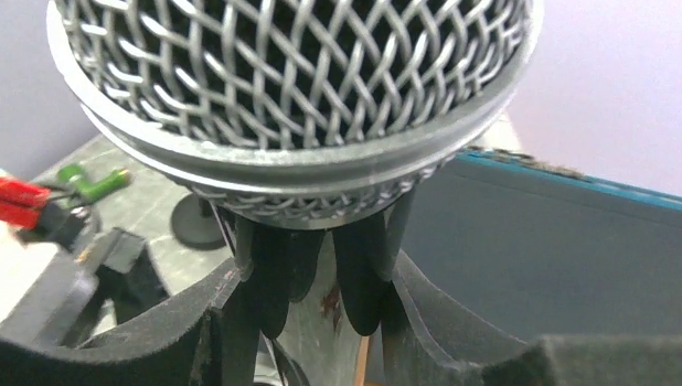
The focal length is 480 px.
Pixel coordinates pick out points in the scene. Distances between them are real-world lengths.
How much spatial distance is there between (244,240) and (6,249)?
11.6 centimetres

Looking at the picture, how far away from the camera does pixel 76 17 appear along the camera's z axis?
60mm

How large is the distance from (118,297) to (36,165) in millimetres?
696

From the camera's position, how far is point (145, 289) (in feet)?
0.81

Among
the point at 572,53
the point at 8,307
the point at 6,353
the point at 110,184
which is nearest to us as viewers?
the point at 6,353

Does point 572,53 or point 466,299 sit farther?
point 572,53

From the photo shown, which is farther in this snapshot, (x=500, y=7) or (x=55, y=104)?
(x=55, y=104)

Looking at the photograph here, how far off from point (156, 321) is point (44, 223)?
0.11m

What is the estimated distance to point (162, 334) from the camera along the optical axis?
2.98 inches

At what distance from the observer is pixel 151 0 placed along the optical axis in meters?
0.06

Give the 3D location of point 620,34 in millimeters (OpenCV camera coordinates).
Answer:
(334, -189, 567)

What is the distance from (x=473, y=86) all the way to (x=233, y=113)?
0.03 metres

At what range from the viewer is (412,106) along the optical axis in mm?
64

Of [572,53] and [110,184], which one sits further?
[110,184]

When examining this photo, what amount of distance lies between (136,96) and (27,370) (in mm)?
35

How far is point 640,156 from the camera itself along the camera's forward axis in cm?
64.9

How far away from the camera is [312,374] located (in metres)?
0.14

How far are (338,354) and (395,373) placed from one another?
0.04 meters

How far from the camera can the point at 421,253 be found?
494mm

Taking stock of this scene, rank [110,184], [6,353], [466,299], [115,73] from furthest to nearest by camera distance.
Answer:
[110,184] → [466,299] → [115,73] → [6,353]

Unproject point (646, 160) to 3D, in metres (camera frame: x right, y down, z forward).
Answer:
(0.415, -0.044, 0.648)

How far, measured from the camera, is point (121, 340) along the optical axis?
72 mm

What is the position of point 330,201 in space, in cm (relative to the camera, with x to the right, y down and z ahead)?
(-0.2, 0.1, 7.2)
